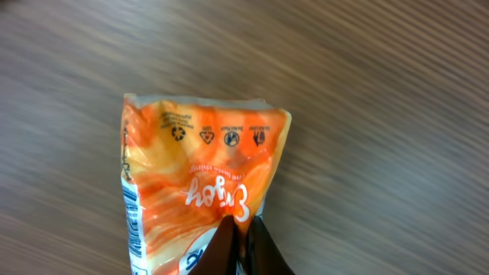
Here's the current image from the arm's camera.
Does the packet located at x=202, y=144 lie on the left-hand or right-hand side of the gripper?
left
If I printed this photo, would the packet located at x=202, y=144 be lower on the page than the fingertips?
no
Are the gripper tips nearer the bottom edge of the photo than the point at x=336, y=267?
no
